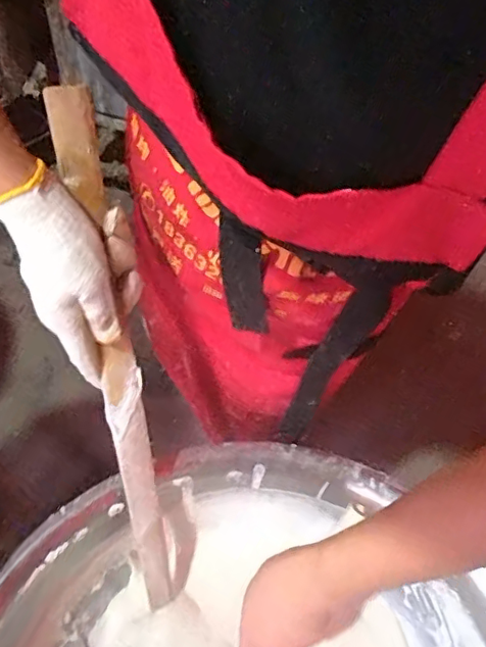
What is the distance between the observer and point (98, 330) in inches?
17.31

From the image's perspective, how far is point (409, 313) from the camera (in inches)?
23.51

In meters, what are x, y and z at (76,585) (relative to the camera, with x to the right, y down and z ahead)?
(-0.167, 0.262, 0.573)

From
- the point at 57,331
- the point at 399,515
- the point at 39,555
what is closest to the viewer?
the point at 399,515

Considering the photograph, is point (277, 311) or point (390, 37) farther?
point (277, 311)

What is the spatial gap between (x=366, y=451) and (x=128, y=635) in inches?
12.04

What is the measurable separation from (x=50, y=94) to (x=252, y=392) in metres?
0.33

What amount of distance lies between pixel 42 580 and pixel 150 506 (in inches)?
4.59

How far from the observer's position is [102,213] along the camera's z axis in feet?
1.41

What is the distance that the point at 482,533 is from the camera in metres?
0.33

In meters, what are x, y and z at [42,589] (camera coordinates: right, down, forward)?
(-0.185, 0.245, 0.528)

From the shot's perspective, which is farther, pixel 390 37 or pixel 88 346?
pixel 88 346

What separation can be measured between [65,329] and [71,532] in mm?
219

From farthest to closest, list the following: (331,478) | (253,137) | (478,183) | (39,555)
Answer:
(331,478) > (39,555) > (253,137) > (478,183)

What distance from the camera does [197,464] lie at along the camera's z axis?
0.58 meters

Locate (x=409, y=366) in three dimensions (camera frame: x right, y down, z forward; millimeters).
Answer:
(171, 45, 594)

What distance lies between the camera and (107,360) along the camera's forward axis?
0.47m

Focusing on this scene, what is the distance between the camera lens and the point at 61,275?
0.40 meters

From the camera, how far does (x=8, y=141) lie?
1.260 feet

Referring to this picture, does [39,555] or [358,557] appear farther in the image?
[39,555]

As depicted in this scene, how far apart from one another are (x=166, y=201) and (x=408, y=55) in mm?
236

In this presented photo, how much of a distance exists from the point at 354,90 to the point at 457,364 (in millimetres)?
404

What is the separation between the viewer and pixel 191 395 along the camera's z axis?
0.82 metres
